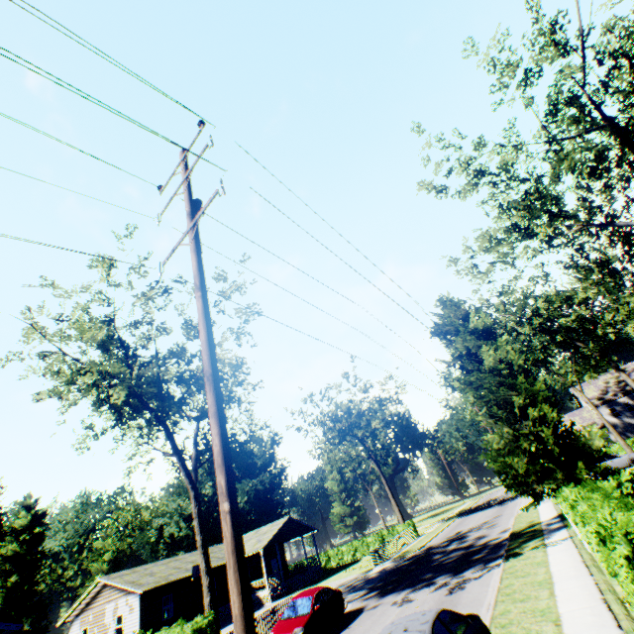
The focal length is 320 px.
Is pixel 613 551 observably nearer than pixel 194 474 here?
Yes

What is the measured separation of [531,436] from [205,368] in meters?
21.8

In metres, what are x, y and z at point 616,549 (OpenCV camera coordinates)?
(4.60, 3.57, 4.87)

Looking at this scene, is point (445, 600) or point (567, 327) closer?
point (445, 600)

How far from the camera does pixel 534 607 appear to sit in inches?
363

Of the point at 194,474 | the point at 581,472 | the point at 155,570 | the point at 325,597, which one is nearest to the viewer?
the point at 325,597

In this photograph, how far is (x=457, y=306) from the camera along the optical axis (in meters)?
24.5

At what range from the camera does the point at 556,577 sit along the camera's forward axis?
1085 centimetres

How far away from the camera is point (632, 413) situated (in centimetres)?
4862

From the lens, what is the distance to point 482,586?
13.0 meters

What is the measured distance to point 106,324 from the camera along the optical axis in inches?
746

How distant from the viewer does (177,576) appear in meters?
29.1

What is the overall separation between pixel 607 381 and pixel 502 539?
50.3 m

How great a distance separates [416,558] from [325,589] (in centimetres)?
1290

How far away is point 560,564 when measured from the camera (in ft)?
39.1

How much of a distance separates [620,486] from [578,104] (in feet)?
59.2

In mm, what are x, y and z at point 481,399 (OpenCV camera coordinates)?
(11252, 5643, 21625)

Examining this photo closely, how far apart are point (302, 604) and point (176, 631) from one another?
6.01m

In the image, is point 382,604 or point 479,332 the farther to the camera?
point 479,332

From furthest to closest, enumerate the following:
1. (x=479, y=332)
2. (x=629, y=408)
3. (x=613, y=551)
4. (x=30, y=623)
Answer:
(x=629, y=408), (x=30, y=623), (x=479, y=332), (x=613, y=551)

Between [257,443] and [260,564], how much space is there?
2640 cm

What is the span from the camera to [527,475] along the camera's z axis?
63.1 feet

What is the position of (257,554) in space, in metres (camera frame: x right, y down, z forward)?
(-7.23, 28.60, 38.22)
